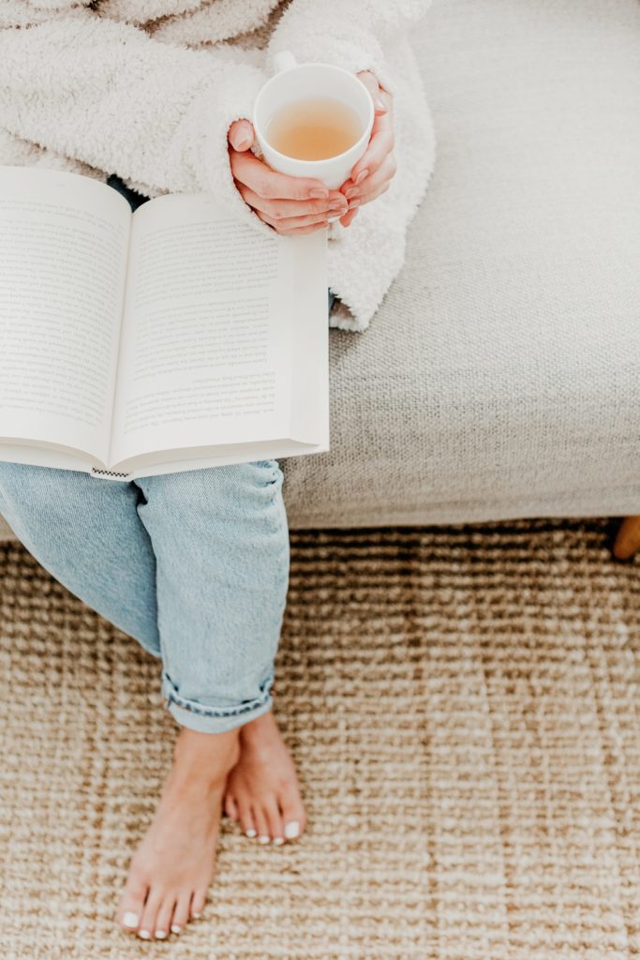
1. If you measured straight from the book page near [202, 330] to the surface at [114, 78] with a ruler, what would you get? Measure in m. Return JSON.
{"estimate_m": 0.226}
2. Give the depth of the book page near [202, 330] relative to the camera. Measure in m. Return JSON.
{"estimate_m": 0.978}
3. Give me the range from the camera to the surface at [212, 234]. Measure in m. Return JSON.
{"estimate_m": 1.010}
4. Could you tell me how far apart the surface at [43, 275] and the surface at [508, 350] really are? Measure in m. Return JSON.
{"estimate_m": 0.391}
5. For this image, is the surface at [114, 78] less than 2 metres away from the camera? Return JSON.
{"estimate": true}
6. How far is the surface at [43, 275] from where the picture was taken? Measure in m. Return JSON.
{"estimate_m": 0.987}
7. In this picture, how far from the camera is the surface at [508, 350]? Measure in m. Return JSON.
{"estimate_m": 1.053}
